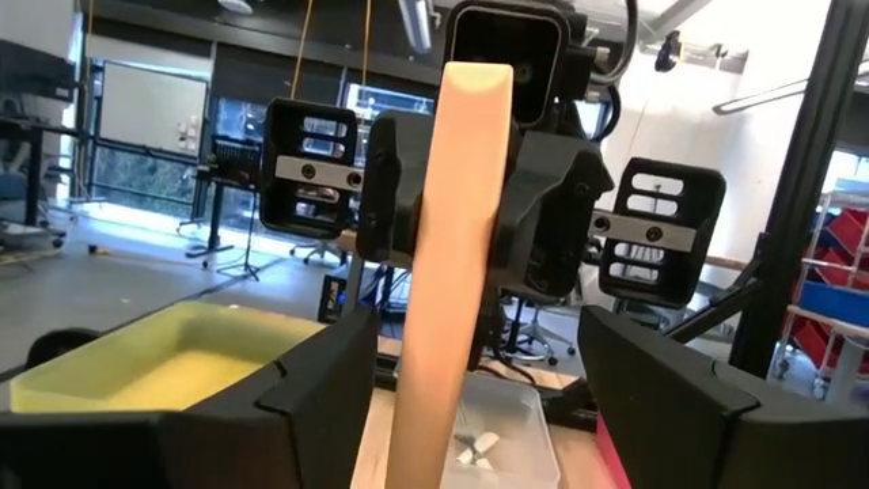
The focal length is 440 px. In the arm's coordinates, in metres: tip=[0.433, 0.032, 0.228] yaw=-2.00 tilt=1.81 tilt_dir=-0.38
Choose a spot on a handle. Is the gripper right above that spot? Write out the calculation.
Handle: at (455, 272)
Going straight down, the gripper lands at: (479, 325)
Error right in the picture ≈ -0.009 m
Error up in the picture ≈ -0.018 m, ignoring height (the point only appears above the landing spot because of the viewpoint)
Picture right, in the arm's axes = (cos(yaw), sin(yaw)) = (cos(-2.00), sin(-2.00)) = (-0.416, -0.909)
Picture up, in the arm's axes = (-sin(yaw), cos(yaw)) = (0.909, -0.416)
Move = error right × picture right + error up × picture up = -0.009 × (-0.416, -0.909) + (-0.018) × (0.909, -0.416) = (-0.013, 0.016) m
Target = tip + move = (0.433, 0.032) + (-0.013, 0.016) = (0.420, 0.048) m
Length of the move = √((-0.013)² + 0.016²) = 0.021 m
Lined up (within 0.02 m)? 0.021 ≥ 0.02, so no
